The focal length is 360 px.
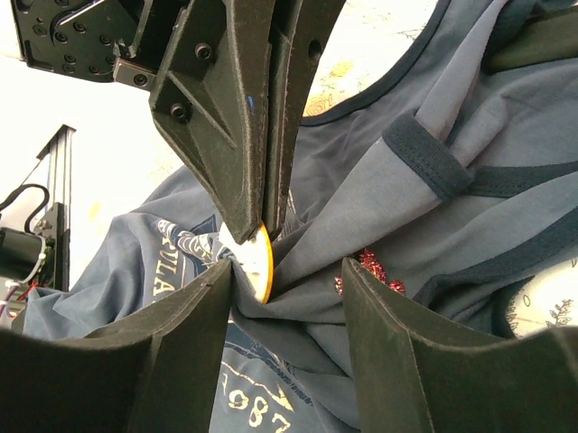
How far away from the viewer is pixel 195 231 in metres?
0.31

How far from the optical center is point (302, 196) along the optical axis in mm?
255

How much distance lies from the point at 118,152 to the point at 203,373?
45.7cm

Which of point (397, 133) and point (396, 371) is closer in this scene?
point (396, 371)

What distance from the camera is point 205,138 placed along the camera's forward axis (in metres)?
0.15

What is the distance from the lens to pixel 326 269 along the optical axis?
172 millimetres

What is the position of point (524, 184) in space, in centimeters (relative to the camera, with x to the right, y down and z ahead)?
(11.4, -1.8, 17.0)

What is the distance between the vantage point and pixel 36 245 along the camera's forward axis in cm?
45.9

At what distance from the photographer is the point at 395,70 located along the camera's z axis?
24.9 cm

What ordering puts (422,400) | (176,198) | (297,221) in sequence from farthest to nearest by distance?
(176,198) → (297,221) → (422,400)

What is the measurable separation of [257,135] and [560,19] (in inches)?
7.37

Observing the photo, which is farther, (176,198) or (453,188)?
(176,198)

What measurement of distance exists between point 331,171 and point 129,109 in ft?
1.33

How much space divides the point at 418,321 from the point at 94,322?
313 millimetres

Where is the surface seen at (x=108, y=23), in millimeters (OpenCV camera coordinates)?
(-97, -107, 189)

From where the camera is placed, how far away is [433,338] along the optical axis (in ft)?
0.22

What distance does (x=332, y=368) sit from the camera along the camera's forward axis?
7.03 inches

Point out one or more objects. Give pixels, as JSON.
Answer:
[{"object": "brooch", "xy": [371, 264]}]
